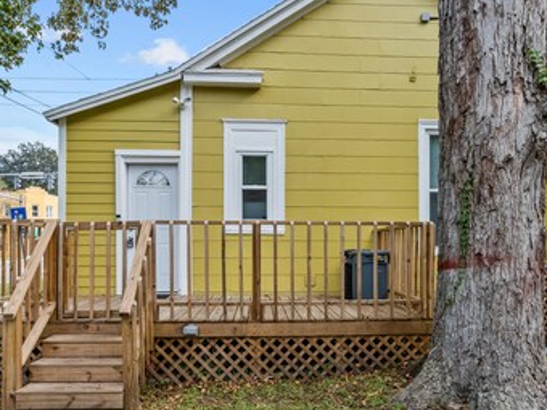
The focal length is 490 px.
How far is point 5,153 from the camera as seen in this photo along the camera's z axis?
60719 millimetres

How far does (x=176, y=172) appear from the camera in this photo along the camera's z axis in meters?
7.30

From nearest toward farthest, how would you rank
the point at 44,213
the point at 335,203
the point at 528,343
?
the point at 528,343 < the point at 335,203 < the point at 44,213

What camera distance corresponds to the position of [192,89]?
712 cm

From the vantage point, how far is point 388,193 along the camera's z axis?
711 cm

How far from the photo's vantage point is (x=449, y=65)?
12.2 feet

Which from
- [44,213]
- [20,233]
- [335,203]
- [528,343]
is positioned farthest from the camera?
[44,213]

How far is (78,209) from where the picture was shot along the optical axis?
279 inches

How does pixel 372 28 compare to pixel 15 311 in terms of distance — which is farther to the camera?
pixel 372 28

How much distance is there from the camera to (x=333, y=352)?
495 centimetres

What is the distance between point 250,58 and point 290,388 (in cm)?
474

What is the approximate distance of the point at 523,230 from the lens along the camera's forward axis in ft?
11.2

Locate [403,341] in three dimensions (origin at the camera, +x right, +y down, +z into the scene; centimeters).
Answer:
(137, 145, 504)

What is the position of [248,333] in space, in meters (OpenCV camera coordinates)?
(-0.24, 1.29, 4.82)

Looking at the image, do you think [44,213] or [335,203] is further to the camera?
[44,213]

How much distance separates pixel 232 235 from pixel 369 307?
2.30m

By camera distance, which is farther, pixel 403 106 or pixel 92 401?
pixel 403 106

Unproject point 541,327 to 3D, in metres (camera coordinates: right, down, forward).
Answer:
(1.94, 0.89, 3.44)

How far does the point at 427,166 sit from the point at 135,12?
7.51 meters

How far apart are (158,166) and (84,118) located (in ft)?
3.97

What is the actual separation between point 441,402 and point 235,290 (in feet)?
12.8

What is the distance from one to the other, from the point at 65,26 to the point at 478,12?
9558 millimetres

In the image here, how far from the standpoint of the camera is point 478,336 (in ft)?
11.2
